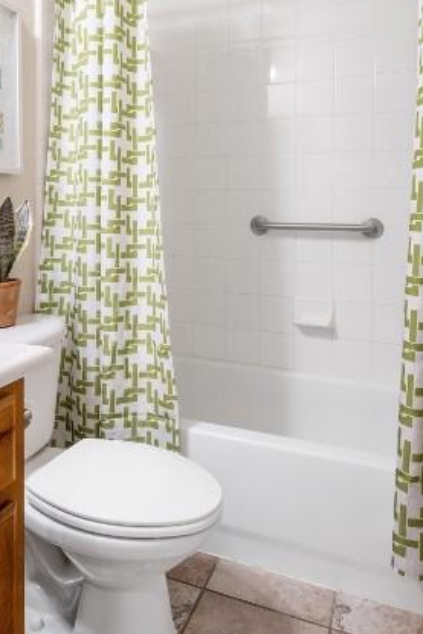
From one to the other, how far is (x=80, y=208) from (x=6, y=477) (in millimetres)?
885

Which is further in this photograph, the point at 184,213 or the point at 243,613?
the point at 184,213

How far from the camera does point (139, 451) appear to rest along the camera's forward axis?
1.44 metres

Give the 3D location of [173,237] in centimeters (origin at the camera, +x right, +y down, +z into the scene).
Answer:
(-17, -36, 238)

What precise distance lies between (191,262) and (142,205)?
29.5 inches

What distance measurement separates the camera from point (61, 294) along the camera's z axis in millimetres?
1712

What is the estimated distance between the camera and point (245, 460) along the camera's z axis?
1665mm

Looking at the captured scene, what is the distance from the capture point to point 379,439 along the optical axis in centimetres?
216

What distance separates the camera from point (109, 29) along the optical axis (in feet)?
4.92

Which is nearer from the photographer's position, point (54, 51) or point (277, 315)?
point (54, 51)

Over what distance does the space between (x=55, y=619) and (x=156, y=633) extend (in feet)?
0.86

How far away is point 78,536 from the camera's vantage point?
1.19 meters

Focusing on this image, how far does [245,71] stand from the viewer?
213cm

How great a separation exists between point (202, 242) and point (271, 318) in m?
0.43

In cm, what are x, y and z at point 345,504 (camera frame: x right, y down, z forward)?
(35, 48, 159)

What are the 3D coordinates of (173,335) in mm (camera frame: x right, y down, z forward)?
(-174, 66, 2454)

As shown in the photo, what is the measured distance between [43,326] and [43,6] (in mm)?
1049

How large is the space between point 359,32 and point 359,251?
0.84 m

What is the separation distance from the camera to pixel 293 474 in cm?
161

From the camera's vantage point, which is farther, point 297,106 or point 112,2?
point 297,106

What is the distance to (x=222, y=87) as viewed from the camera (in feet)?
7.12
